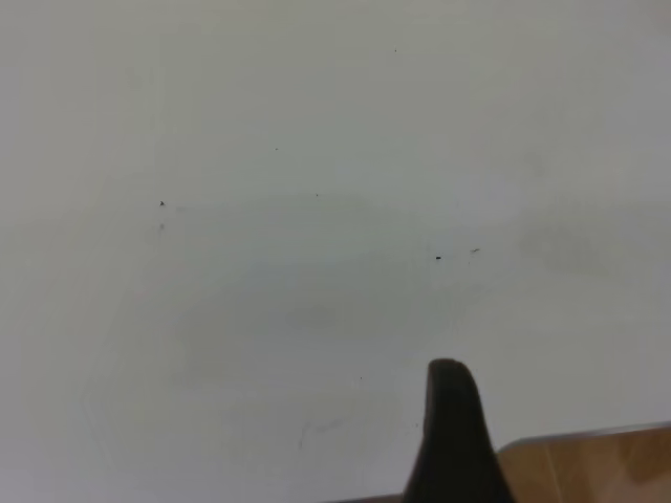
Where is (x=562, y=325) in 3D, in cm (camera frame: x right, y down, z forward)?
(15.1, 4.6, 44.5)

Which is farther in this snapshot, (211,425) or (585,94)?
(585,94)

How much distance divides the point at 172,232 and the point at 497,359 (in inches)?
9.86

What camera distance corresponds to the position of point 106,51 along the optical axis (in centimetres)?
55.6

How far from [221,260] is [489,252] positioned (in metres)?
0.195

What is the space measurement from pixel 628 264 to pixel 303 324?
0.237 m

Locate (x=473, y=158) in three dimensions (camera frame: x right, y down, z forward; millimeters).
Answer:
(103, -79, 506)

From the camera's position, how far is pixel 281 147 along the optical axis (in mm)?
511

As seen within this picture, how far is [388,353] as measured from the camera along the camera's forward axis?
1.428 feet

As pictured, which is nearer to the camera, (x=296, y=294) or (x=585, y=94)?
(x=296, y=294)

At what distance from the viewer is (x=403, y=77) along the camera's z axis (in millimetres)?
543

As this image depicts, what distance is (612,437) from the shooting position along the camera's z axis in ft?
1.355

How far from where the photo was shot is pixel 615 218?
18.99 inches

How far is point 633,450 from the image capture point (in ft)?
1.345

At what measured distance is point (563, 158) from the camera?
0.506m

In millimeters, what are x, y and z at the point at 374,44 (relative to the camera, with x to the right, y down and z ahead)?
(28, -187, 560)

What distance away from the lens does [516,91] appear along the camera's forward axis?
0.536 m

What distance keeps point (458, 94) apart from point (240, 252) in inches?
8.86

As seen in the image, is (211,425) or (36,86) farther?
(36,86)

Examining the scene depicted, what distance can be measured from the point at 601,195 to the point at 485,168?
0.088 metres

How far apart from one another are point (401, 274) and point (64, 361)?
0.237m
